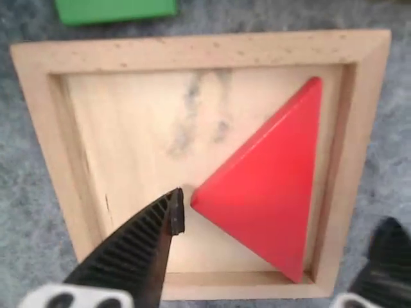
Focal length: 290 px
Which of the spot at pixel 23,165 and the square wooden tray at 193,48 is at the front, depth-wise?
the square wooden tray at 193,48
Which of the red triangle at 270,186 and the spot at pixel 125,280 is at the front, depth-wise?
the spot at pixel 125,280
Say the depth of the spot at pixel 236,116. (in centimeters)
13 centimeters
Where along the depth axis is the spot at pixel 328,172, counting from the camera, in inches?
5 inches
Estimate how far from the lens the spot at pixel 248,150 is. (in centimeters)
12 centimeters
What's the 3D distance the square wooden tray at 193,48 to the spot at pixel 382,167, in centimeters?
9 centimeters
